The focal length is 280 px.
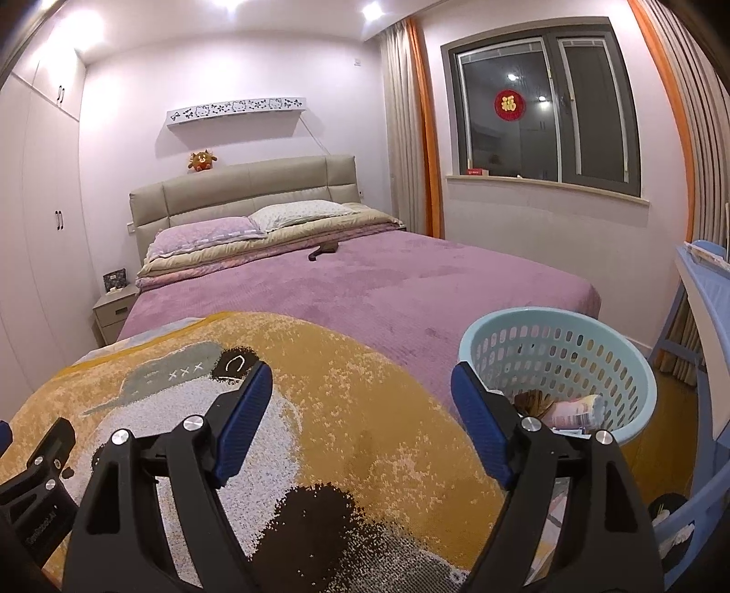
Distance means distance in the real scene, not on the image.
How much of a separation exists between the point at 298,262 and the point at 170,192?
1218mm

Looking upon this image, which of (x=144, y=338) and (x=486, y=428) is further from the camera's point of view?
(x=144, y=338)

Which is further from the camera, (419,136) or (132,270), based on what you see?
(419,136)

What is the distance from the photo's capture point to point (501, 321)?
36.9 cm

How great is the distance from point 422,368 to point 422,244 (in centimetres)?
109.3

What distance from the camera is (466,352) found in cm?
29.8

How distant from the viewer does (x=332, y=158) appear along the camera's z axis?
2218mm

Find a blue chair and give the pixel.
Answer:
(689, 520)

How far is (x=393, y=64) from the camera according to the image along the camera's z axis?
1.98 meters

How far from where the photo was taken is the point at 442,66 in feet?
5.65

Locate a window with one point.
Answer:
(542,109)

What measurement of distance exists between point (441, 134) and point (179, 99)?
2.21 meters

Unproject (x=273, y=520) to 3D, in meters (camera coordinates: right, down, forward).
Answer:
(-0.055, 0.135, 0.123)

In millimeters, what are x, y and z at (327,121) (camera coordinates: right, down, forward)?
(-343, -1600, 2196)

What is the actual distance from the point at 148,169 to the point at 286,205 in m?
1.23

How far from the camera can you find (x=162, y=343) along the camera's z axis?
0.985 ft

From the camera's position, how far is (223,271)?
53.26 inches

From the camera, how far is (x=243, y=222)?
60.30 inches

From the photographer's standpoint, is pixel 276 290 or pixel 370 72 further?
pixel 370 72

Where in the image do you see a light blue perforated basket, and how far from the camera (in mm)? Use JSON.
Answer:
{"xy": [561, 337], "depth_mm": 359}
